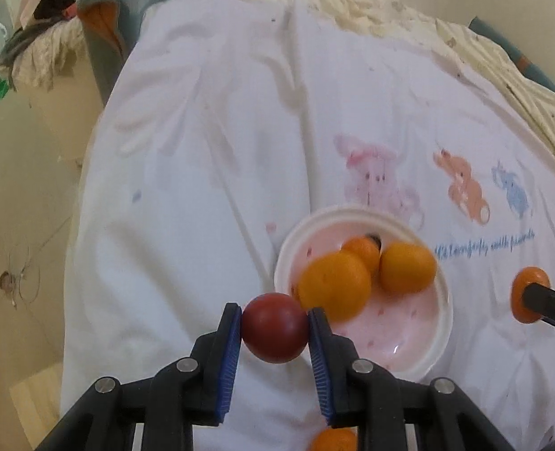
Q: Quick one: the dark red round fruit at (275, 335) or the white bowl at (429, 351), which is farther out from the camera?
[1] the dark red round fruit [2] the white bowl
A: [2]
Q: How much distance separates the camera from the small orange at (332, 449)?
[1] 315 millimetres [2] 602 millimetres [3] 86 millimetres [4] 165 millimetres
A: [4]
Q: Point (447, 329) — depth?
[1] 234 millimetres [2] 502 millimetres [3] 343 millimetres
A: [1]
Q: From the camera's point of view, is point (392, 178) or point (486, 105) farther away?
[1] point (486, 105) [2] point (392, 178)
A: [1]
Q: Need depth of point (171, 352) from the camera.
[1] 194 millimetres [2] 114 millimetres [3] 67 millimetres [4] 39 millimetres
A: [1]
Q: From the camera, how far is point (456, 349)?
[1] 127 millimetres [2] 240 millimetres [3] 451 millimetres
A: [2]
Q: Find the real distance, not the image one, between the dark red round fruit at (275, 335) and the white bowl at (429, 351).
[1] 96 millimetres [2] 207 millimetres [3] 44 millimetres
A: [2]
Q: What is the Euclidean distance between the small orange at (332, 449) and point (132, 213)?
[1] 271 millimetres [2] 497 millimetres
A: [1]
